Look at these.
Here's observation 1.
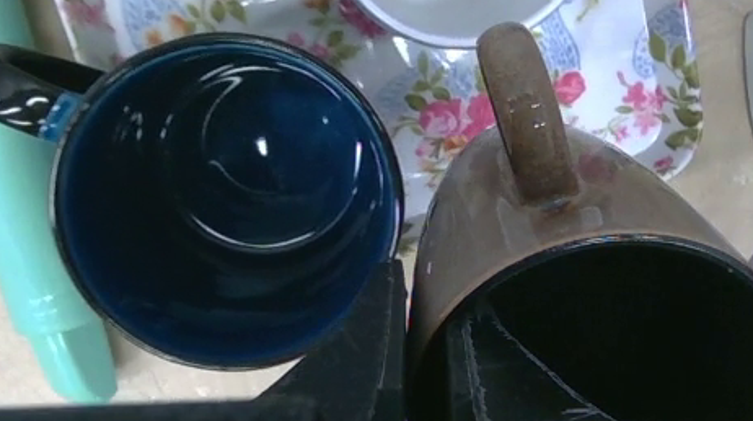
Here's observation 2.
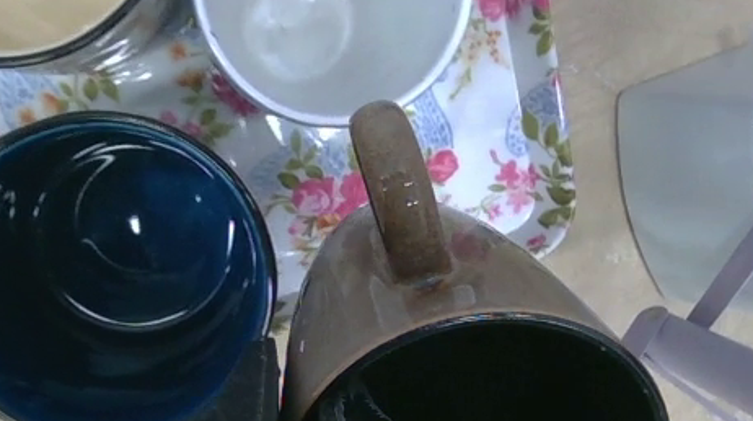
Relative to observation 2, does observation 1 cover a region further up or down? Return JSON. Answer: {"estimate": "down"}
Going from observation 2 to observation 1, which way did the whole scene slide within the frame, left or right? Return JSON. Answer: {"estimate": "right"}
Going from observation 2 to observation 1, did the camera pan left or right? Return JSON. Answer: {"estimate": "left"}
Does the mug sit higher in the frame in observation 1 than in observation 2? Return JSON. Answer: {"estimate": "yes"}
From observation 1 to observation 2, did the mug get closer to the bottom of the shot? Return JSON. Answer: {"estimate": "yes"}
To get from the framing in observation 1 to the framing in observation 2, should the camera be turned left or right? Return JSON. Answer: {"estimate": "right"}
